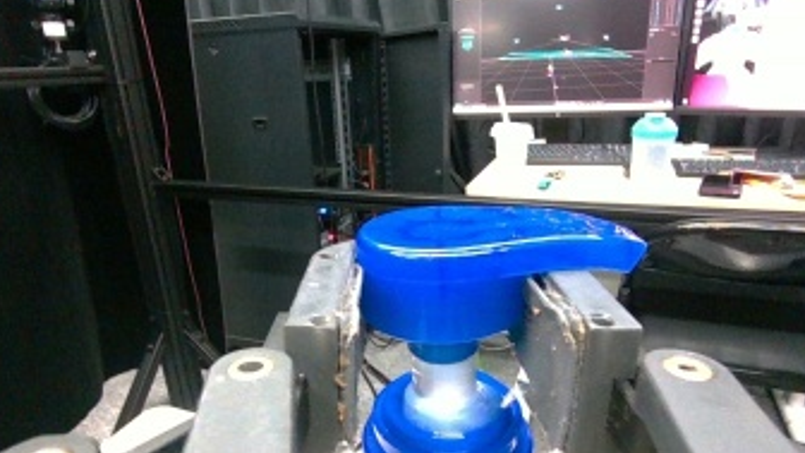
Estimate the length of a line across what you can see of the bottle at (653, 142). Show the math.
Actual size ≈ 13.9 cm
Edge pixels: (651, 179), (655, 112)
Size in pixels = √((655 - 651)² + (179 - 112)²) = 67 px
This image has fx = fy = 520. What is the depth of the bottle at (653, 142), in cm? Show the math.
Distance from the camera = focal length × actual size / size in pixels = 520 × 13.9 / 67 = 107.9 cm
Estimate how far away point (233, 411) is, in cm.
6.2
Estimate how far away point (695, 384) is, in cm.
6.6
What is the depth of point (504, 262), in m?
0.09
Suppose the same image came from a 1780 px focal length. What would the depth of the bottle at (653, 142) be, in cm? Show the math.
Distance from the camera = focal length × actual size / size in pixels = 1780 × 13.9 / 67 = 369.3 cm
